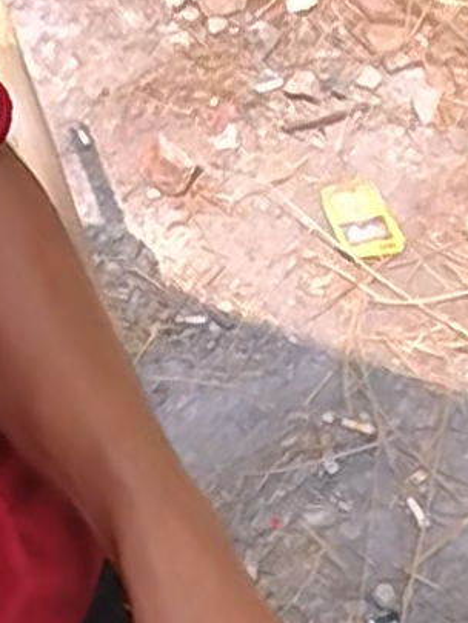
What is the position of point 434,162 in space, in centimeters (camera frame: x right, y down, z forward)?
(22.4, -16.5, 110.7)

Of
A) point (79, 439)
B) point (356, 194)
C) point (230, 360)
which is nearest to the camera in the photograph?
point (79, 439)

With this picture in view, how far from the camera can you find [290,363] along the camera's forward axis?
3.144 ft

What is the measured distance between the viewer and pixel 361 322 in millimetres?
996

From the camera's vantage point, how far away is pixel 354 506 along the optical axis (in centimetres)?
88.7

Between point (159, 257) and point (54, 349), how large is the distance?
628 mm

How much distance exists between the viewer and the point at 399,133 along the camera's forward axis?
44.18 inches

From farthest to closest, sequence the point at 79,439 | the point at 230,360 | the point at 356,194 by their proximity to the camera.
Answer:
the point at 356,194
the point at 230,360
the point at 79,439

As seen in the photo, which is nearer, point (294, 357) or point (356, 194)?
point (294, 357)

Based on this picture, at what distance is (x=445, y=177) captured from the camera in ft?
3.611

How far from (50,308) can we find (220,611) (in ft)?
0.467

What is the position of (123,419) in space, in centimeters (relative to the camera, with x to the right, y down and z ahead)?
(-4.4, 4.4, 39.6)

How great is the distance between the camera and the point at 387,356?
976mm

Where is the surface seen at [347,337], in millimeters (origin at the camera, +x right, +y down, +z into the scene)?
(114, 27, 990)

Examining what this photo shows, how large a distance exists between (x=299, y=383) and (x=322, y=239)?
6.82 inches

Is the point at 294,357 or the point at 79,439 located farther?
the point at 294,357

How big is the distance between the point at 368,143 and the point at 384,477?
402 mm

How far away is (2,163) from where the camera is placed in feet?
1.473

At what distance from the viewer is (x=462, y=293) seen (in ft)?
3.338

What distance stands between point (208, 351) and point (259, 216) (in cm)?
17.8

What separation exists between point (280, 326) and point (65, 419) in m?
0.609

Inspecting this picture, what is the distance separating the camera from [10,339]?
1.339 ft
